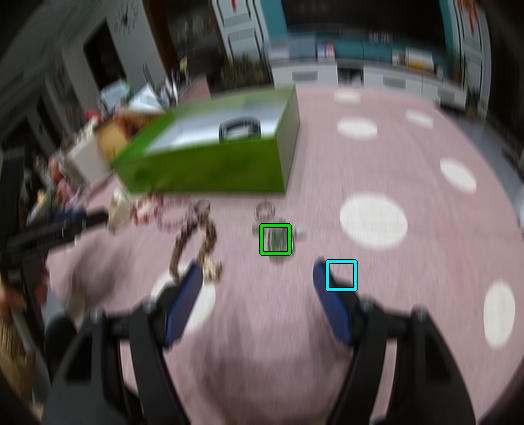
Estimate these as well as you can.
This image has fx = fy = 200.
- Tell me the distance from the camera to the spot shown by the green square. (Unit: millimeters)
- 176mm
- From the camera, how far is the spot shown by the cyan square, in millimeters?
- 151mm
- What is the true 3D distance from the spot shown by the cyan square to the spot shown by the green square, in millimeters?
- 65mm
